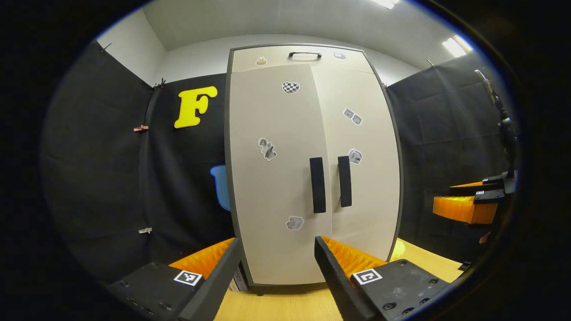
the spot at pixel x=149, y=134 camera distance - 78 centimeters
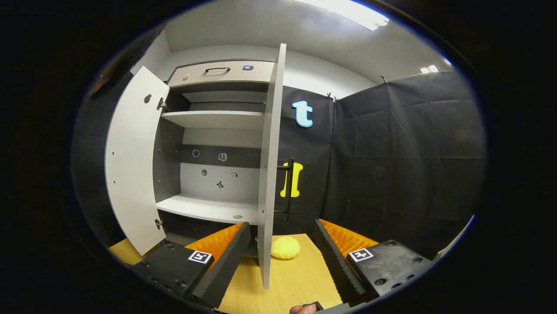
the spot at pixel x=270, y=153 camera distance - 23 centimeters
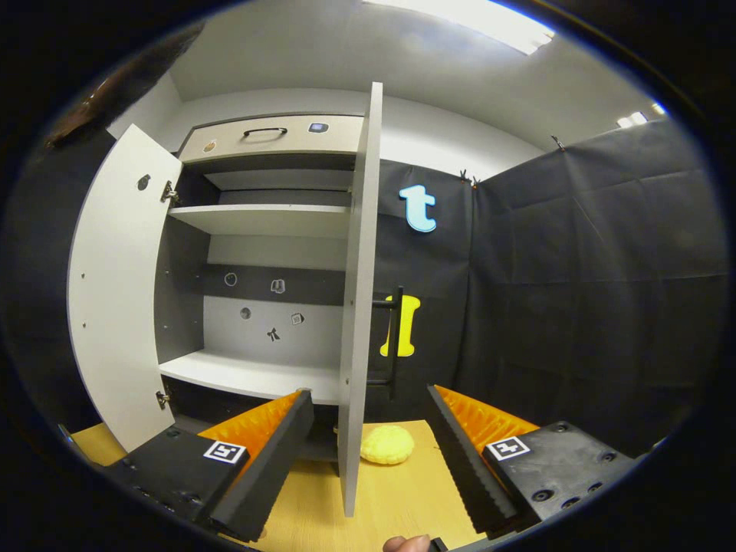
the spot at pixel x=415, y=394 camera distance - 108 centimeters
